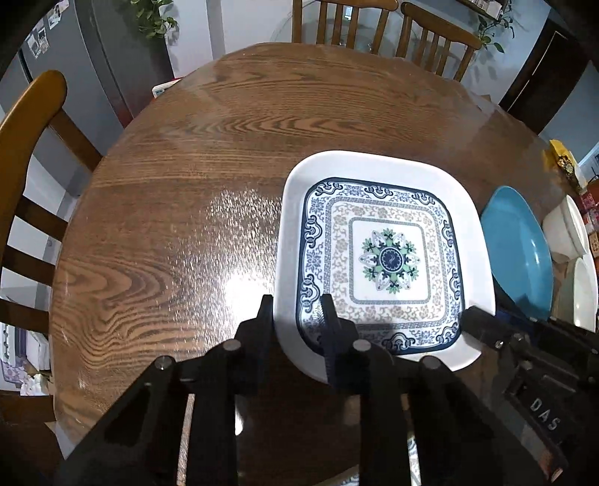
How far does the camera sit from the round wooden tabletop @ (x=187, y=194)? Round it. around 15 cm
What distance is the square white plate @ (x=378, y=257) from the camera at? Round it. around 14 cm
What is the depth value of the spot at pixel (x=202, y=345)? Round it. around 11 cm
Could you figure out which of the spot at pixel (x=150, y=281) and the spot at pixel (x=418, y=121) is farther away? the spot at pixel (x=418, y=121)
Please give distance of the square white plate @ (x=378, y=257) from the round wooden tabletop @ (x=187, y=194). Round it. around 14 cm
farther from camera: the spot at pixel (x=166, y=321) or the spot at pixel (x=219, y=62)? the spot at pixel (x=219, y=62)
In terms of depth, which comes first from the camera: the spot at pixel (x=457, y=105) or the spot at pixel (x=385, y=271)? the spot at pixel (x=385, y=271)
